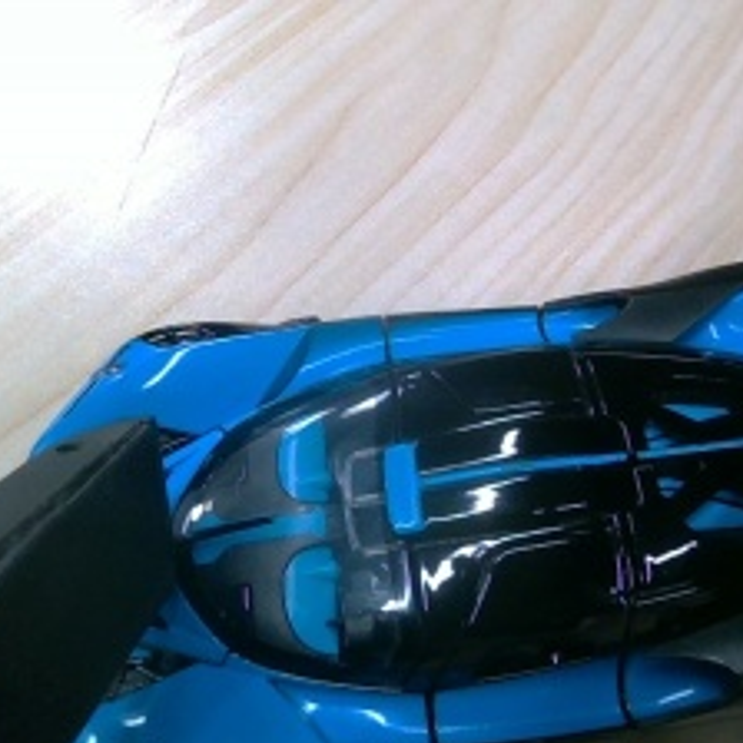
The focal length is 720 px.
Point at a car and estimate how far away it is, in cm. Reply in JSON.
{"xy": [519, 502], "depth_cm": 8.7}
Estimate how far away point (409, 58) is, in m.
0.17
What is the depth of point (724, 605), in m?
0.09
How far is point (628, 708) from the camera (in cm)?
8.9
